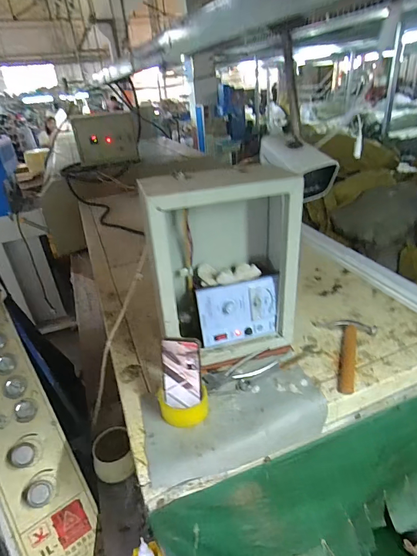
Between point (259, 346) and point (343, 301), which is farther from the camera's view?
point (343, 301)

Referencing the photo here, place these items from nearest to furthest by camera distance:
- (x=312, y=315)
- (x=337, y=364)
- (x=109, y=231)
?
(x=337, y=364) < (x=312, y=315) < (x=109, y=231)

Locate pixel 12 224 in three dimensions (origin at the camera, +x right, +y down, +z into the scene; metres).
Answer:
(-1.249, -0.342, 2.166)

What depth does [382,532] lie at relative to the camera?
0.79m

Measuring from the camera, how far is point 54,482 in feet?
2.83

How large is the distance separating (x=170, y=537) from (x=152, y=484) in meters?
0.14

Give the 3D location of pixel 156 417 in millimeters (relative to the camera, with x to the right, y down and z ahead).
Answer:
(-104, 278, 682)

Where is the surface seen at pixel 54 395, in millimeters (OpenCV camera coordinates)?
(-556, 422, 1228)

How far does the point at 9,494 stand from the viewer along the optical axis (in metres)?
0.83

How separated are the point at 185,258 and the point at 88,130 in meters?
1.74

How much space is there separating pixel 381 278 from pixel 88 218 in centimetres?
141.1

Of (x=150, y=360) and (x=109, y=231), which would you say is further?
(x=109, y=231)

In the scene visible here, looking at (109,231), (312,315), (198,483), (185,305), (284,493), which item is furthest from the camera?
(109,231)

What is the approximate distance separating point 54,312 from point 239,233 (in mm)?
2042

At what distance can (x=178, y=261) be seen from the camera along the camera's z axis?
2.654 ft

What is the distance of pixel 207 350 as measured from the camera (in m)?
0.79

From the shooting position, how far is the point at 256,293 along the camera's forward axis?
775 millimetres

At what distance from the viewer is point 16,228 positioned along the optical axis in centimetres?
218.7

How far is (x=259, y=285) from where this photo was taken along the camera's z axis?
777 millimetres

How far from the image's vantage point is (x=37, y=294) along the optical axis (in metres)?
2.38

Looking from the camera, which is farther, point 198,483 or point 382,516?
point 382,516

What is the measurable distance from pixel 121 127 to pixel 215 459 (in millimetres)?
2051

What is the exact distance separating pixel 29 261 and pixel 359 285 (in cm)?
209.3
